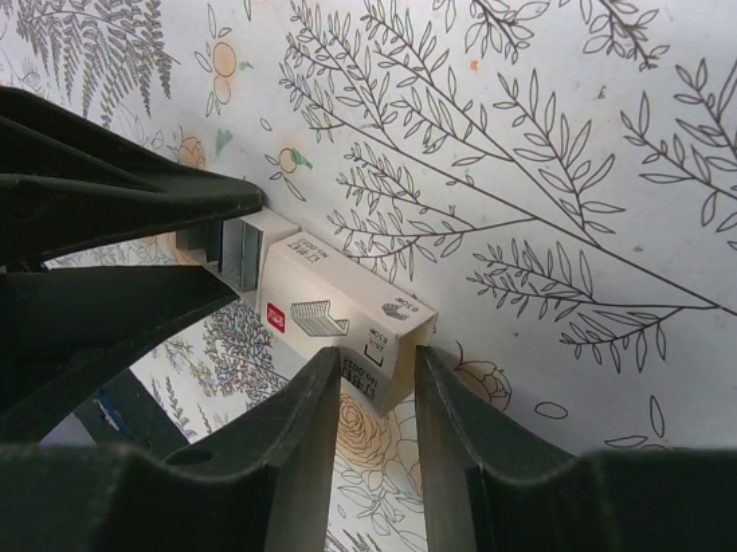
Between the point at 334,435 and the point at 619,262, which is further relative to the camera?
the point at 334,435

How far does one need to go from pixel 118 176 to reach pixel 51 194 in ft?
0.110

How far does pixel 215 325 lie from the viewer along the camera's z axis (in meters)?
0.230

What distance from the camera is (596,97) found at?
0.104 metres

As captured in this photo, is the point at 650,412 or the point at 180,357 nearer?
the point at 650,412

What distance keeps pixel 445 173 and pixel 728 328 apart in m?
0.070

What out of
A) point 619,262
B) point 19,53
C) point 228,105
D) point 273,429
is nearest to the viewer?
point 273,429

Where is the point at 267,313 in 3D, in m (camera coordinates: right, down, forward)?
(-0.032, 0.012, 0.170)

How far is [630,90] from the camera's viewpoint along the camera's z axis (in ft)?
0.326

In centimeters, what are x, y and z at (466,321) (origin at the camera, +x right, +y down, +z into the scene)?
(2.6, 1.2, 13.9)

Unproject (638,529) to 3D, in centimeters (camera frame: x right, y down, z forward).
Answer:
(1.6, 1.5, 3.0)

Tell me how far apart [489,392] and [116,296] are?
0.393 feet

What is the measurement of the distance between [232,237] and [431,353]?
0.082 m

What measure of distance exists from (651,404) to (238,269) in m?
0.129

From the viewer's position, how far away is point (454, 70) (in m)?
0.123

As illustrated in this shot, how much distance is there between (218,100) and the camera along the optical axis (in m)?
0.187

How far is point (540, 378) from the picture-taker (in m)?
0.128

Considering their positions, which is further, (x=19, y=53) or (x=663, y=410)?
(x=19, y=53)

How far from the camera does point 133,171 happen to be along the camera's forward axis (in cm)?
16.6

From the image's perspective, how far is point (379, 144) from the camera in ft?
0.471

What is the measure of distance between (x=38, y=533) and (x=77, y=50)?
27.7cm

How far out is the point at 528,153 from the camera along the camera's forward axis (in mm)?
116

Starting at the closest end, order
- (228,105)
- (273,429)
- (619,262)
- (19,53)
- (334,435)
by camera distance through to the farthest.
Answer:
(273,429)
(619,262)
(334,435)
(228,105)
(19,53)
